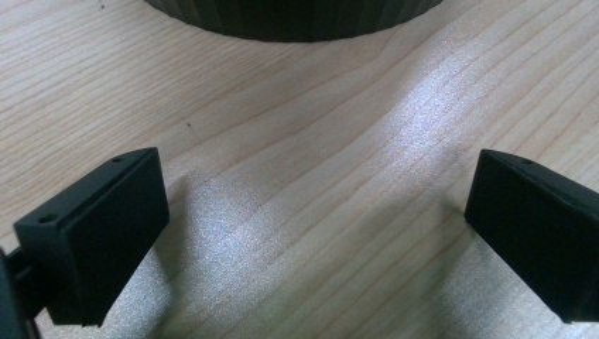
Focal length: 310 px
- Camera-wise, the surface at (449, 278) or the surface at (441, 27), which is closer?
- The surface at (449, 278).
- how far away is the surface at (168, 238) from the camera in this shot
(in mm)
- 93 mm, roughly.
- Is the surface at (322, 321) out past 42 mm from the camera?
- Yes
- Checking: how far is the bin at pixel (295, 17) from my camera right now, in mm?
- Around 110 mm.
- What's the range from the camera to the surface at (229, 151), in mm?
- About 104 mm.
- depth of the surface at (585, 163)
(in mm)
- About 106 mm from the camera.
